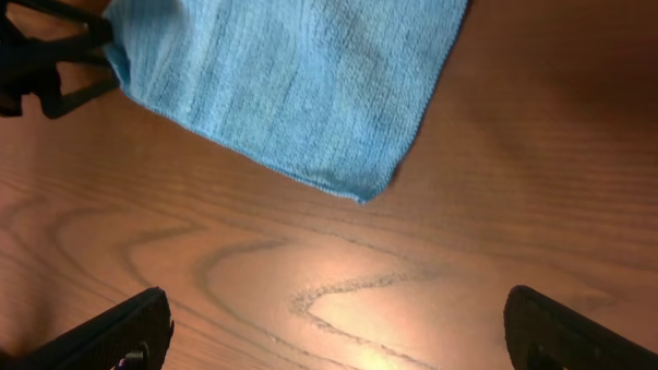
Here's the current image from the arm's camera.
Pixel x=72, y=207 is how far from the camera? Tell me briefly. Roughly 15 inches from the viewpoint.
depth from camera for pixel x=494, y=204
Tell me briefly. Maybe 8 inches.
In this picture, how far from the camera is pixel x=146, y=57? Tell me briefly. Looks like 12 inches.
